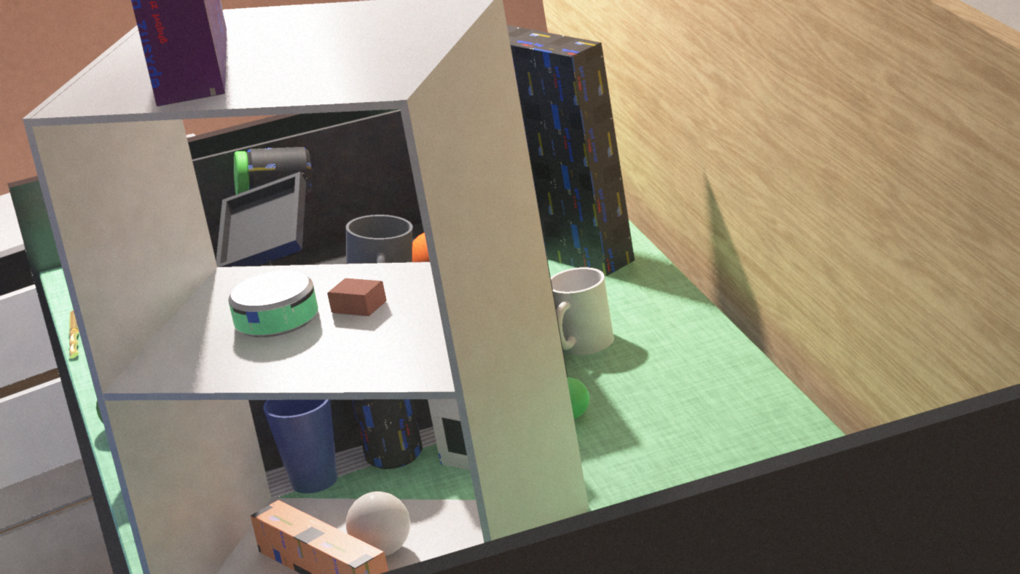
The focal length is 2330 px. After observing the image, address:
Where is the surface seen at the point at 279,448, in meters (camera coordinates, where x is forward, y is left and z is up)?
(2.559, 0.253, -0.177)

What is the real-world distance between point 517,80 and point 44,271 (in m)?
0.79

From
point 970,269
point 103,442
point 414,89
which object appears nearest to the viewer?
point 414,89

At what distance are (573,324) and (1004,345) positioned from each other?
750 millimetres

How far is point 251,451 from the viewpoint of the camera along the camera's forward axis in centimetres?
251.8

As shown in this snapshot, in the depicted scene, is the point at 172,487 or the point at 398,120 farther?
the point at 398,120

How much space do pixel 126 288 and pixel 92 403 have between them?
645 millimetres

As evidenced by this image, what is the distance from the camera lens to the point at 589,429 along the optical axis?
260.4 centimetres

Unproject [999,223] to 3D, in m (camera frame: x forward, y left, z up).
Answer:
(2.049, -0.431, 0.055)

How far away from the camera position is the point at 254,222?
299.0 cm

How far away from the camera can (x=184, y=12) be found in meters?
2.04

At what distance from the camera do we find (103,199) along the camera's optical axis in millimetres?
2221

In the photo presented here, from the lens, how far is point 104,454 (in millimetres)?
2743

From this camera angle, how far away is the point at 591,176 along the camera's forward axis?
291.3 cm

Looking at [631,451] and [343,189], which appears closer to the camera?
[631,451]

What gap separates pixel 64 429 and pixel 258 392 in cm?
164.1

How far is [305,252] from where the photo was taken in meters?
3.19
